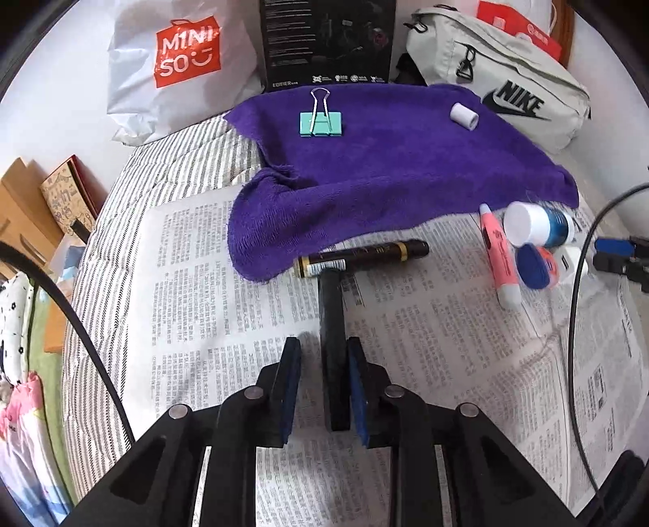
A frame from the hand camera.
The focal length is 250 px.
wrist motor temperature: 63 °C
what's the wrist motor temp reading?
The wrist motor temperature reads 63 °C.
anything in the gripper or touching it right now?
The jaws look to be at or around an upright black bar, but I can't tell from this view whether they're actually gripping it.
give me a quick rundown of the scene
Newspaper is spread over a striped cloth, with a purple towel, a teal binder clip, markers and a few small containers on it. A white Miniso bag, a black box and a white Nike bag sit at the back. Two black gripper jaws reach in from the bottom.
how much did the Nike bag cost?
Can't tell from a photo.
If I drew a straight line from the dark pen at [365, 258] to the spot at [333, 341], how long would it be, in inches? Roughly is fine. Spell it out.
two inches
Give the 3D distance separating the surface at [253, 318] and the surface at [386, 154]. Give it in inches. Roughly is fine. Spell it out.
seven inches
